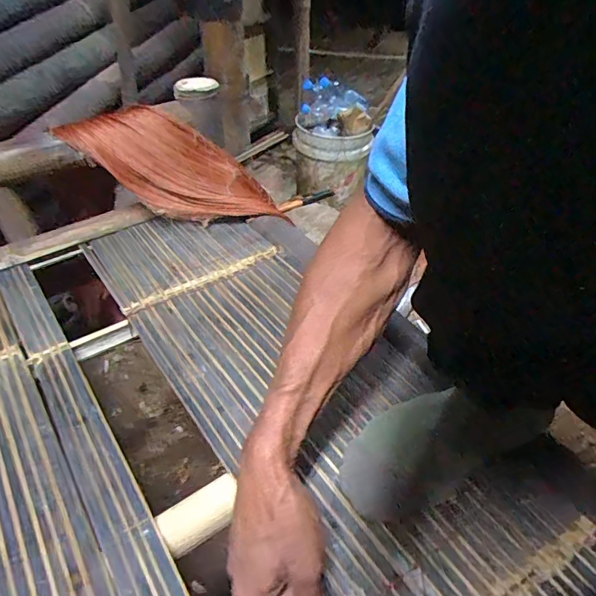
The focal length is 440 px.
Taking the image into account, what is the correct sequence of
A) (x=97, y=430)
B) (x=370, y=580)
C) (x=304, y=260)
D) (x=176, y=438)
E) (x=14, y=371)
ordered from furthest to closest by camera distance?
(x=176, y=438) > (x=304, y=260) > (x=14, y=371) > (x=97, y=430) > (x=370, y=580)

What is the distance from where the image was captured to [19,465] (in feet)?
1.349

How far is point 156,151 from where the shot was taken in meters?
0.707

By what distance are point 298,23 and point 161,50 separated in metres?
1.435

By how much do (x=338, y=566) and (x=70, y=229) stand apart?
610mm

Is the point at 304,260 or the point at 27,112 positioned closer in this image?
the point at 304,260

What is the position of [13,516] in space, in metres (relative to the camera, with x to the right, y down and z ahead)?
(-0.242, 0.185, 0.375)

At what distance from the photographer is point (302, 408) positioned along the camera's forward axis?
1.088ft

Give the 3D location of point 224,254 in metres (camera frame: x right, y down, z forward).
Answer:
(-0.112, -0.067, 0.673)

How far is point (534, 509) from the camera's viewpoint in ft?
1.308

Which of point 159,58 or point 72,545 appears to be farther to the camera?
point 159,58

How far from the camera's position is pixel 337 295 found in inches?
13.59

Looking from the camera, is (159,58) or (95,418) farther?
(159,58)

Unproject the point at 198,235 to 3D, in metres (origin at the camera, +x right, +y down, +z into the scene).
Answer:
(-0.159, -0.099, 0.708)

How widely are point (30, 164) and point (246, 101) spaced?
85.4 cm

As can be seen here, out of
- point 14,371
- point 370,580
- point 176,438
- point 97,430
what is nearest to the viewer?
point 370,580

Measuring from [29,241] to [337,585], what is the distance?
0.630m

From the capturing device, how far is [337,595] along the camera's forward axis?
343 mm

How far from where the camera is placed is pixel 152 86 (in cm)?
125.5

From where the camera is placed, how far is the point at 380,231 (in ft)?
1.145

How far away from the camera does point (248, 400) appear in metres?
0.465

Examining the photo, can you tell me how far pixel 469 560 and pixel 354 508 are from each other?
101mm

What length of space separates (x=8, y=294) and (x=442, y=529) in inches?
24.63
